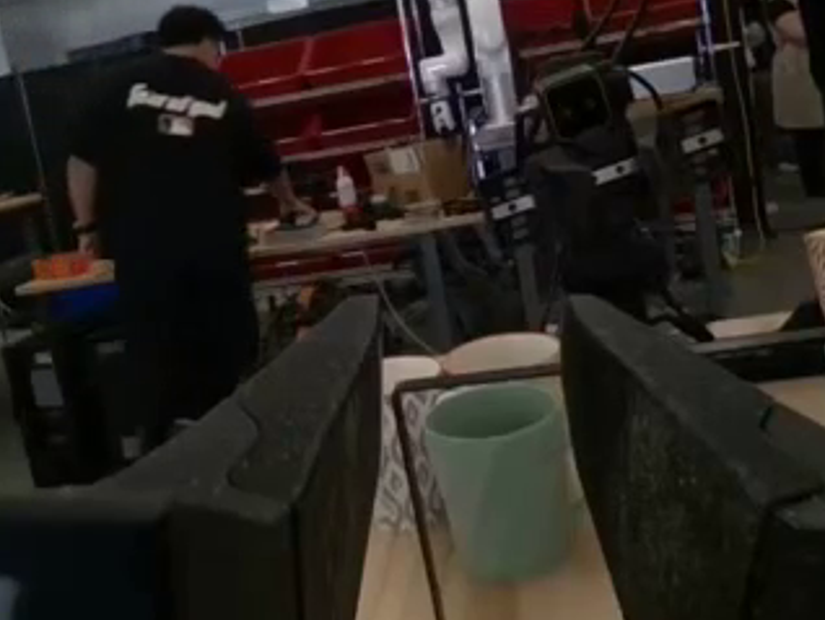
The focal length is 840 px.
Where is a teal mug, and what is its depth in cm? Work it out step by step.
Position in the image: (499, 512)
Endpoints: (494, 385), (501, 579)
Span in the image = √((501 − 494)² + (579 − 385)²) = 194 px
Actual span ≈ 11.8 cm
Distance = focal length × actual span ÷ span in the image = 840 × 11.8 ÷ 194 = 51.1 cm
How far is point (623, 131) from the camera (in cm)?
61.6
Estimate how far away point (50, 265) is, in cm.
343.1
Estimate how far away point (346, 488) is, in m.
0.076
